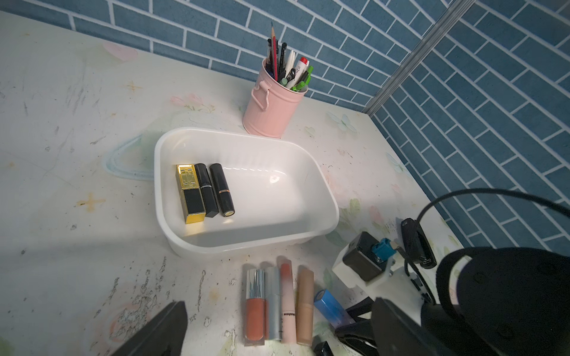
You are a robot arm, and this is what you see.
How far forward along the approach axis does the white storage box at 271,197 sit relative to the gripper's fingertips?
About 24.2 centimeters.
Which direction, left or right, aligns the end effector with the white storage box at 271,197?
That's left.
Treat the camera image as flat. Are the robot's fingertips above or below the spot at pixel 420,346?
The robot's fingertips appear above the spot at pixel 420,346 in the camera image.
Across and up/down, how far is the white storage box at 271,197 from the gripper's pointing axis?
It's 1.3 centimeters to the left and 8.0 centimeters down.
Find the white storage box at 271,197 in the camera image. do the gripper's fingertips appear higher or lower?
The gripper's fingertips are lower in the camera image.
